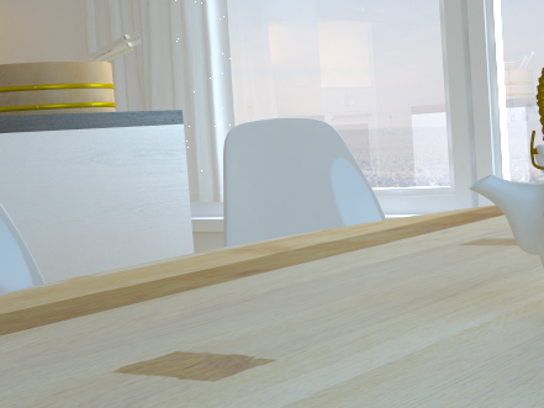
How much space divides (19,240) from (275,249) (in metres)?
0.48

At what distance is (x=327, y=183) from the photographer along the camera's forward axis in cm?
220

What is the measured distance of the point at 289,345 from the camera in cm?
77

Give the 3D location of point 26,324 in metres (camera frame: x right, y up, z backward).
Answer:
(-0.21, -0.10, -0.95)

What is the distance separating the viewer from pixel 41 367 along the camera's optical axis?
76 centimetres

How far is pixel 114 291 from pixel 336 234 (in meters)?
0.47

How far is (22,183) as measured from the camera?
2642 millimetres

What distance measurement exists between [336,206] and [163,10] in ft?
7.68

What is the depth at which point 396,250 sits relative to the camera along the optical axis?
1277 mm

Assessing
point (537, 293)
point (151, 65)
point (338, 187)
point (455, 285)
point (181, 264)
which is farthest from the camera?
point (151, 65)

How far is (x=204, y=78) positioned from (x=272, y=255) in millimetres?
3041

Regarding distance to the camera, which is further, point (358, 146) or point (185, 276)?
point (358, 146)

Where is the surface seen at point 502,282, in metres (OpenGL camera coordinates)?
(0.21, -0.07, -0.97)

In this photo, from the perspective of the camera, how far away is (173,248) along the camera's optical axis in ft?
9.95

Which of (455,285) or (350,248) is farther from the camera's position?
(350,248)

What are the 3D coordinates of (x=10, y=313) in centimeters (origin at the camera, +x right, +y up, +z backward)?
(-24, -10, -102)

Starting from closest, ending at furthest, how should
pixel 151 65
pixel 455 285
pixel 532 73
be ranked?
1. pixel 455 285
2. pixel 532 73
3. pixel 151 65

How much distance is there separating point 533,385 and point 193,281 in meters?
0.60

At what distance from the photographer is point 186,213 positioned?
10.1ft

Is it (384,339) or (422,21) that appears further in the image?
(422,21)

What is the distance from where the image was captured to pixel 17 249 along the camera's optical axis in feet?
5.52

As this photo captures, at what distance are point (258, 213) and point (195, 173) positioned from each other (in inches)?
86.9

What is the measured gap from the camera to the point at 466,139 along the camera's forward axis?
3744mm
